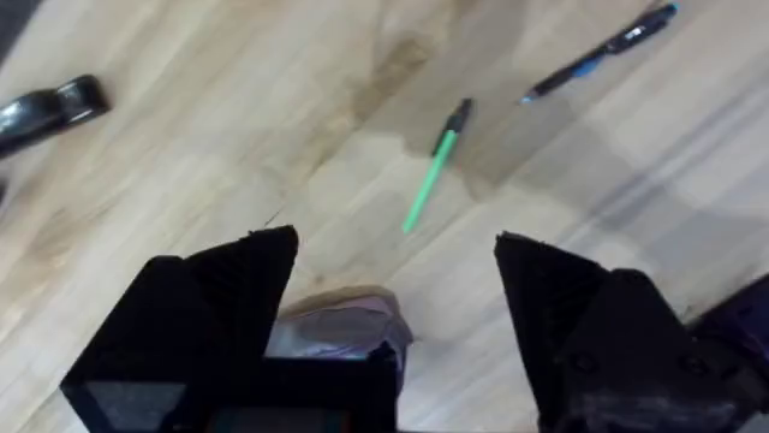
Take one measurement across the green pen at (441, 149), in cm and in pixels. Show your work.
Physical size ≈ 14.7 cm
Edges: (402, 230), (467, 99)
Size in the image = sqrt((467 - 402)^2 + (230 - 99)^2) = 146 px
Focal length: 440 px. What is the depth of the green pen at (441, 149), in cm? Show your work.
Depth = focal length * physical size / size in the image = 440 * 14.7 / 146 = 44.3 cm
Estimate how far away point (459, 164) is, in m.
0.436
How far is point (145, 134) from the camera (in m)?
0.465
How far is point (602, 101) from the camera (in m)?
0.404
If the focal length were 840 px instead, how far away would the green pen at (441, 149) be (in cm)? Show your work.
Depth = focal length * physical size / size in the image = 840 * 14.7 / 146 = 84.6 cm
